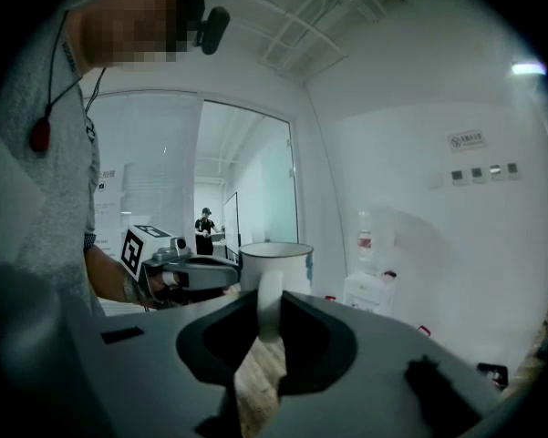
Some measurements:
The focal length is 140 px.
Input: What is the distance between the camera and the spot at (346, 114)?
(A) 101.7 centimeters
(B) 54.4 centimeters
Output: A
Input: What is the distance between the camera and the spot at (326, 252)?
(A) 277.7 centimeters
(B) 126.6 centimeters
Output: B
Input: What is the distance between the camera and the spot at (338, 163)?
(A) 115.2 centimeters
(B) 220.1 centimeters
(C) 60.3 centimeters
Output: A
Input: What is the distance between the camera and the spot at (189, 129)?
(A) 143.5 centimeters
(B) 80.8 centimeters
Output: B
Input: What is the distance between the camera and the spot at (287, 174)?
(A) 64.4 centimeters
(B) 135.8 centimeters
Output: B
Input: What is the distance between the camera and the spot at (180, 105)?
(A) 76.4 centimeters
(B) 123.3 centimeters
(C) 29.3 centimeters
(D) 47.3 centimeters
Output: A
